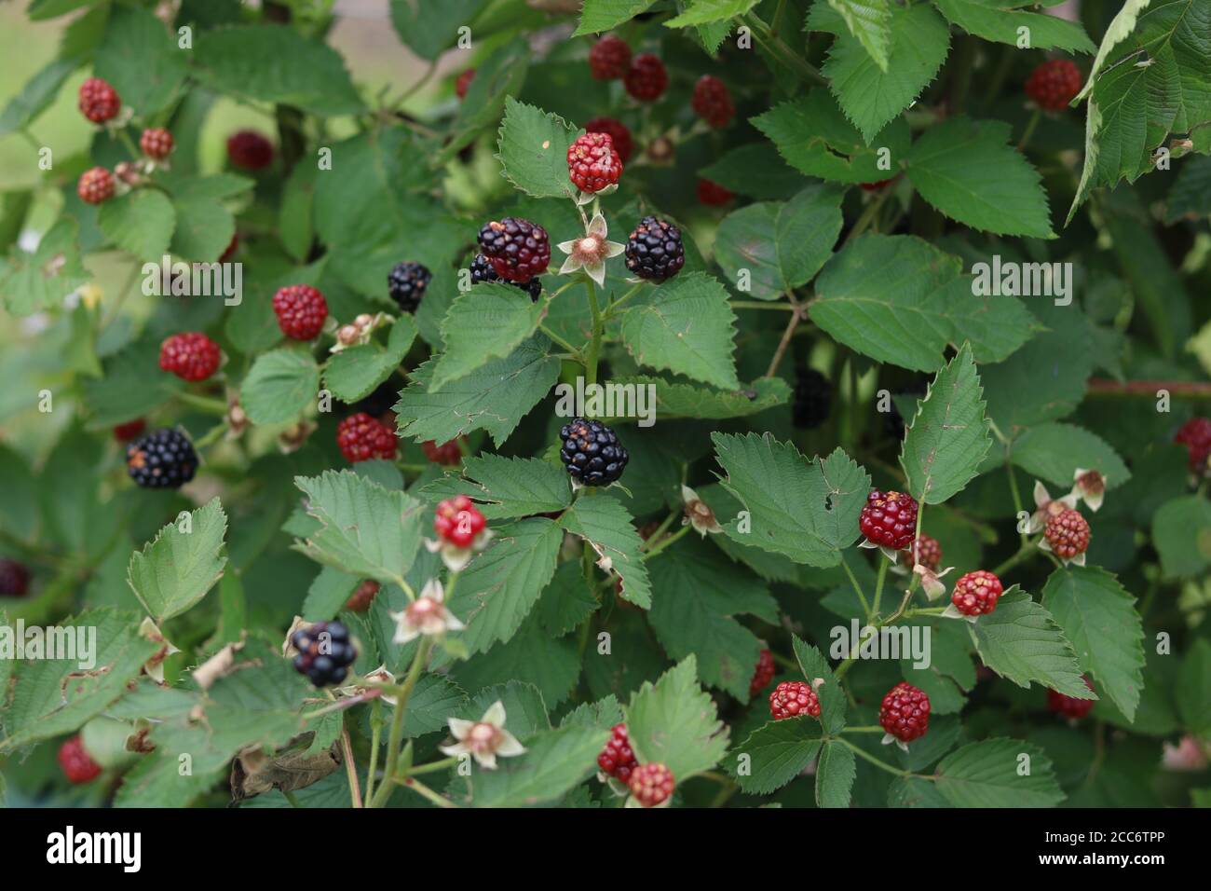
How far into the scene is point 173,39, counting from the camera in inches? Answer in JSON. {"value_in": 24.9}
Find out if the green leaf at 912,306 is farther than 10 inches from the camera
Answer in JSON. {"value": true}
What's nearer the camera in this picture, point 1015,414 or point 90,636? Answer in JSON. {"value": "point 90,636"}
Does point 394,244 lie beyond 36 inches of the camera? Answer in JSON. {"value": false}
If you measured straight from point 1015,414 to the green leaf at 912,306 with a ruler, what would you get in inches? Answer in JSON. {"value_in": 2.5}
